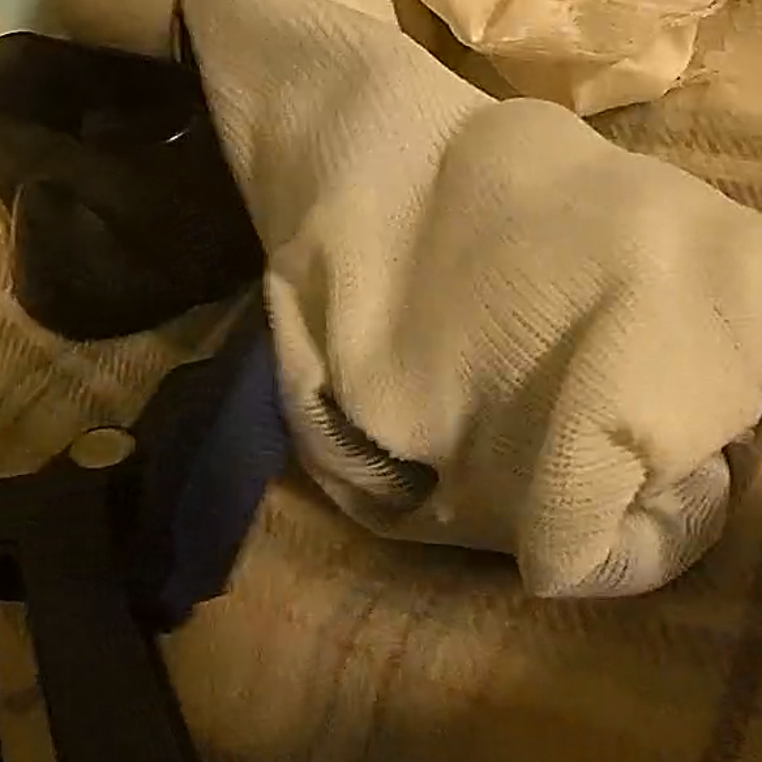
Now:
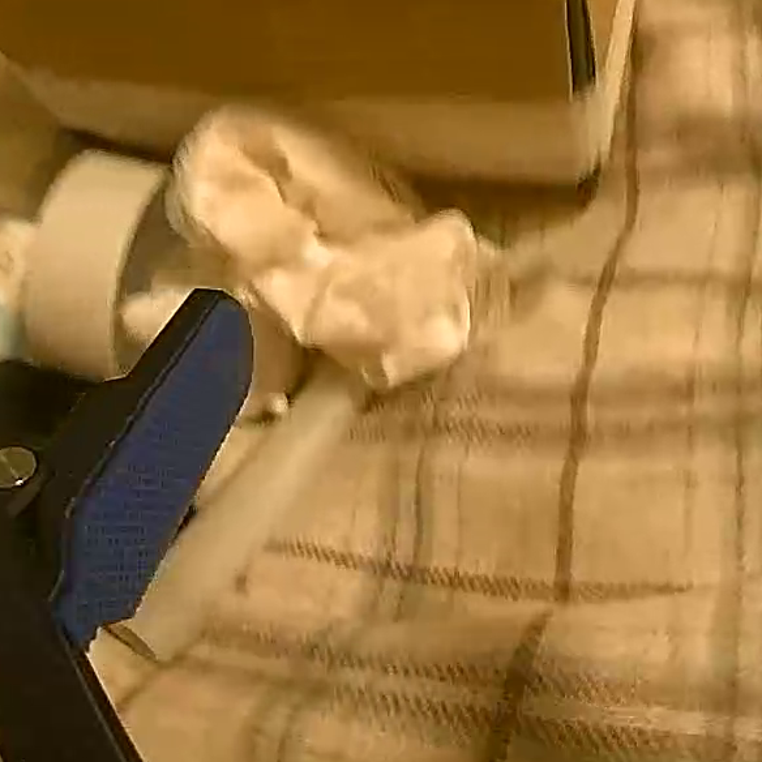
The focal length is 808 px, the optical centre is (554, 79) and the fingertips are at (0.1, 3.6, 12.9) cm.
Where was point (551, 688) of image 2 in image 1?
out of view
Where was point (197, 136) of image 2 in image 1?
out of view
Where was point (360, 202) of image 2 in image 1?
out of view
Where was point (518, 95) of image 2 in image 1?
out of view
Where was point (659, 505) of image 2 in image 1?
out of view
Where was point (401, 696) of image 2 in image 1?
[595, 610]
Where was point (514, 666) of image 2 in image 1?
out of view
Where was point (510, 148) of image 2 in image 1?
out of view
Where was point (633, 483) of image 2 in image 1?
out of view
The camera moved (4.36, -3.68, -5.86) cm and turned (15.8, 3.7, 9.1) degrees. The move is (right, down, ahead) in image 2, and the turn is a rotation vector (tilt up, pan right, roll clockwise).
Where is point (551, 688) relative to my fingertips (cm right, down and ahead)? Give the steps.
Same point in image 1: out of view, so can't triangulate
Depth by eye ≈ 13.3 cm
Right of the camera ≈ -0.1 cm
Down from the camera ≈ 12.7 cm
Offset = (right, down, depth) - fingertips = (-0.1, 12.7, 13.3) - (0.1, 3.6, 12.9) = (-0.2, 9.1, 0.4) cm
Between the fingers? no
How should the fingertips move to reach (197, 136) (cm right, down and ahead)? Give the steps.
Same point in image 1: out of view, so can't triangulate
Depth by eye ≈ 19.2 cm
Right of the camera ≈ -9.1 cm
Down from the camera ≈ 1.5 cm
Offset = (right, down, depth) - fingertips = (-9.1, 1.5, 19.2) - (0.1, 3.6, 12.9) = (-9.2, -2.1, 6.3) cm
Between the fingers? no
